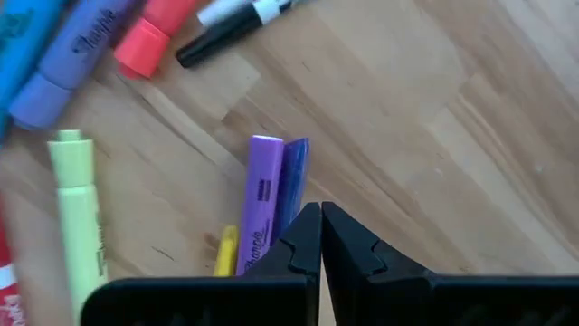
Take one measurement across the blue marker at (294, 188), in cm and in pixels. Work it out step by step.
Actual size ≈ 1.4 cm
Edge pixels: (278, 187), (303, 190)
Size in the image = √((303 − 278)² + (190 − 187)²) = 25 px
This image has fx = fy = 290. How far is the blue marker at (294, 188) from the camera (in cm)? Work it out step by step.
Depth = focal length × actual size / size in the image = 290 × 1.4 / 25 = 16.2 cm
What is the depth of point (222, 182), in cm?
16.8
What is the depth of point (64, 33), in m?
0.135
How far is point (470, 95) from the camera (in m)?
0.172
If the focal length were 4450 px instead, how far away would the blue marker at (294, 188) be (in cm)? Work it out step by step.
Depth = focal length × actual size / size in the image = 4450 × 1.4 / 25 = 249.2 cm
